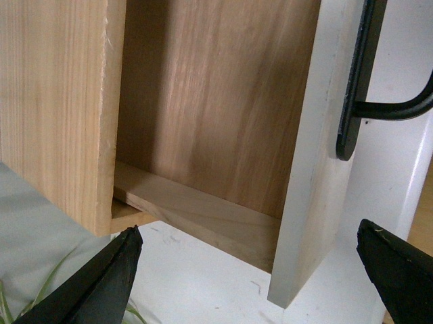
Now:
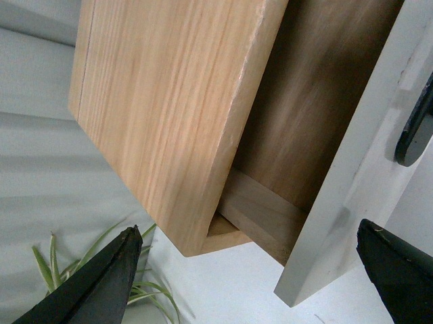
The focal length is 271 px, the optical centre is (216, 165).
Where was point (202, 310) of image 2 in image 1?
[165, 314]
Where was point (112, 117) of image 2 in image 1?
[30, 149]
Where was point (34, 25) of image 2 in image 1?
out of view
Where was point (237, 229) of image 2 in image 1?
[140, 211]
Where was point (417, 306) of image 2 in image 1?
on the gripper
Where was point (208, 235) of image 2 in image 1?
[113, 217]
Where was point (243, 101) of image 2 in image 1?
[108, 116]
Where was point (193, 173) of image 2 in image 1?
[89, 173]
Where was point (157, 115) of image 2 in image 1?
[60, 138]
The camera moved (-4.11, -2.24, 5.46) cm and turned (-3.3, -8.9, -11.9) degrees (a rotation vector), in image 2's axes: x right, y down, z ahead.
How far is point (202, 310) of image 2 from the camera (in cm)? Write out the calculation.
Same point in image 1: (165, 314)
Lens distortion: small
With the camera's turn undone = (165, 314) rotated by (3.3, 8.9, 11.9) degrees = (182, 282)
Parallax in y = 282 - 310 = -28 px
Pixels from centre = 282 - 165 = 117 px
Depth = (focal length × move down - pixels from centre × move ahead) / parallax = (271 × (-2.24) - 117 × 5.46) / (-28) = (-607.04 - 638.82) / (-28) = -1245.86 / (-28) = 44.5 cm
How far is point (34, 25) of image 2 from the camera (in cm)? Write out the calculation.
Same point in image 1: out of view, so can't triangulate
Estimated depth ≈ 30.2 cm
